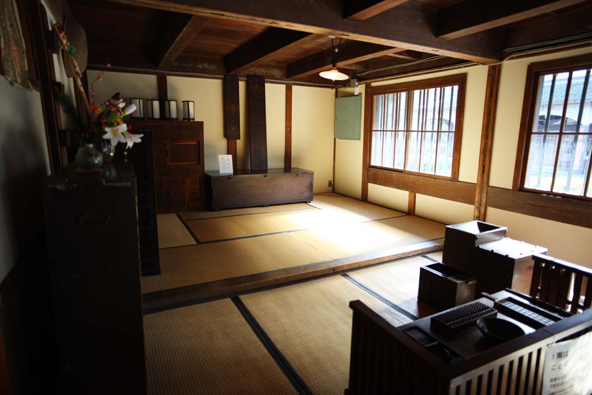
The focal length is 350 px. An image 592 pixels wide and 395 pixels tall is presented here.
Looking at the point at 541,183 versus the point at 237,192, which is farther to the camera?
the point at 237,192

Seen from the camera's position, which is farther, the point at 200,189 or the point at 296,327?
the point at 200,189

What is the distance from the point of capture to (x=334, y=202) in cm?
607

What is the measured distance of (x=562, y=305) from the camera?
219 cm

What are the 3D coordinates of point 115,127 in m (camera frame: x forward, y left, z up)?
(1.67, 0.84, 0.33)

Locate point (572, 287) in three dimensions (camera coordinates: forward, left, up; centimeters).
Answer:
(314, -244, -79)

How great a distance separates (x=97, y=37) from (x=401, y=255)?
4.36 m

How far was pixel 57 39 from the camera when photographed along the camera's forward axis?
233cm

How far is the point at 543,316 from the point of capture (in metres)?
1.65

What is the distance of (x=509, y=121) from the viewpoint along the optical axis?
154 inches

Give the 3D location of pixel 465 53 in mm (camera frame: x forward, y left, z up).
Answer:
(3576, -1710, 1450)

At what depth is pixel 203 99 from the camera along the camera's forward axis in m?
5.62

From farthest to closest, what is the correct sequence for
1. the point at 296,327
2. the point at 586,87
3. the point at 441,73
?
the point at 441,73, the point at 586,87, the point at 296,327

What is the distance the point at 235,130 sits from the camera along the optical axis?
230 inches

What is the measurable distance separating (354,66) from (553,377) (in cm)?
492

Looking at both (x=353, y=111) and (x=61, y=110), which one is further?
(x=353, y=111)

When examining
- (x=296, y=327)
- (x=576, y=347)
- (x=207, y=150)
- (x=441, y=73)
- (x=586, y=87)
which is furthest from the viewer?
(x=207, y=150)

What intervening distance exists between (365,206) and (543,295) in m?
3.60

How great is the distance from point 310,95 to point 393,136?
1.84 meters

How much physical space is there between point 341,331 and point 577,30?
11.0 ft

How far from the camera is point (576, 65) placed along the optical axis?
327 cm

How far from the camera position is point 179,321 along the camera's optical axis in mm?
2412

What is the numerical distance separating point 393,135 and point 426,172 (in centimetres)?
83
